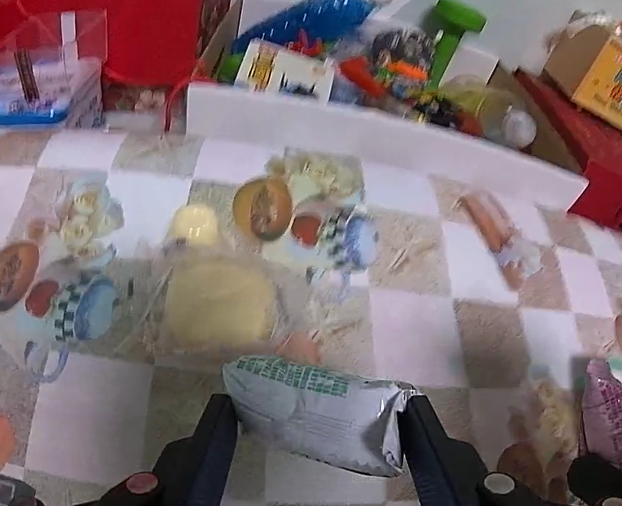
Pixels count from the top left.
Point 468,396 — depth?
22.9 centimetres.
The grey-green pack near 315,420 — depth?
9.7 centimetres.
Point 63,296 — depth?
21.1 centimetres.
Point 386,285 — depth?
26.7 centimetres.
Point 192,67 — depth?
39.9 centimetres.
Point 478,128 — depth?
47.4 centimetres.
